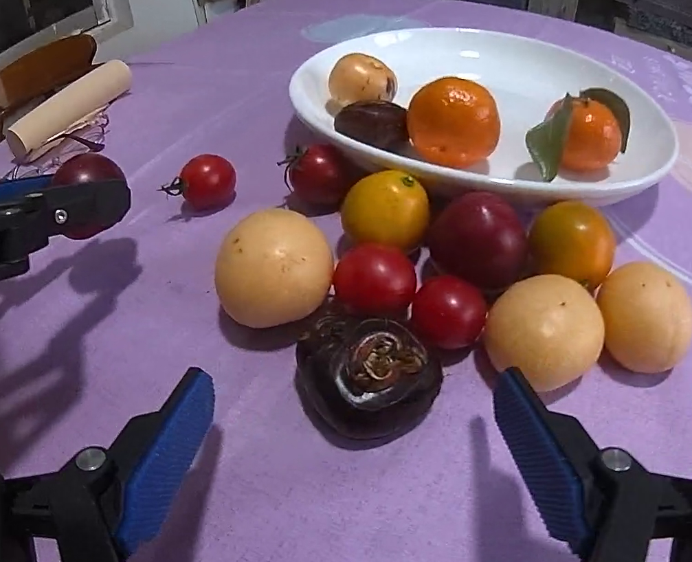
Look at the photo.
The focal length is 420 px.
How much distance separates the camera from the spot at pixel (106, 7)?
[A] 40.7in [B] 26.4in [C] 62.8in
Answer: A
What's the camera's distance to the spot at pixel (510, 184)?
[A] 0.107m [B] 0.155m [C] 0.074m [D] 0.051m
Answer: B
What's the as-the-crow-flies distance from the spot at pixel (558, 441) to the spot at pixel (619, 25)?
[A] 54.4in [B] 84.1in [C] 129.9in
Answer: A
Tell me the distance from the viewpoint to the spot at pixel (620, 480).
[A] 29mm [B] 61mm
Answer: B
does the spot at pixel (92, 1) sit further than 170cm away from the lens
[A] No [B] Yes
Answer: A
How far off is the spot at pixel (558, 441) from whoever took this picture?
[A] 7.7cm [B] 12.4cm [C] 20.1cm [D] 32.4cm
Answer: A
